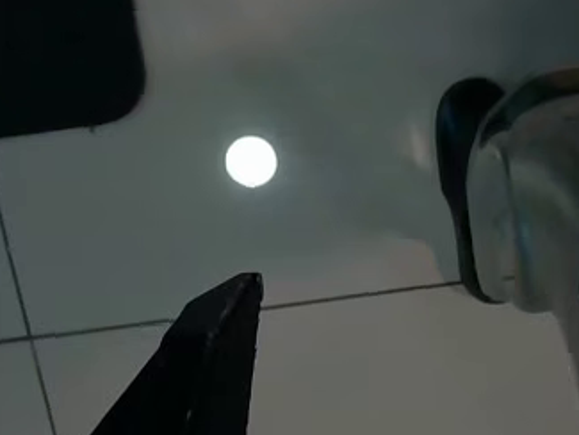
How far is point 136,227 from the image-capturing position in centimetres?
62.1

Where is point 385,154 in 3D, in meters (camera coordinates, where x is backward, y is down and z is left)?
(-0.591, -0.053, -0.080)

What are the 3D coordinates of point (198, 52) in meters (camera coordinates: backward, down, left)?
(-0.588, -0.135, 0.074)

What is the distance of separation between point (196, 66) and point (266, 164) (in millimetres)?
98

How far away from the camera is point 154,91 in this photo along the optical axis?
595 mm

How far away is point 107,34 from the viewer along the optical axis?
0.584 metres

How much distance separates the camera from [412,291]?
61.0 centimetres

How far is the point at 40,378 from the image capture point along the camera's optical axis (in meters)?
0.654

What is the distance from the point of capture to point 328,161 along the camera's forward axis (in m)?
0.598

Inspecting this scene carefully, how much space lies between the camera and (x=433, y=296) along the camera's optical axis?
609 mm

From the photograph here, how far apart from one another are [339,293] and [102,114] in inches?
9.81

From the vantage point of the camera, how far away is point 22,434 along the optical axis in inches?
26.12

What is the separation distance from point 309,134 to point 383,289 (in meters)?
0.149

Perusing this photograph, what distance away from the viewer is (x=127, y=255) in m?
0.626

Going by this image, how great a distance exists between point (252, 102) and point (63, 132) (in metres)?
0.160

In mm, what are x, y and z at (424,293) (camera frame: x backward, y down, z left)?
(-609, 66, -117)

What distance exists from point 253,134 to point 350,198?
9.7cm
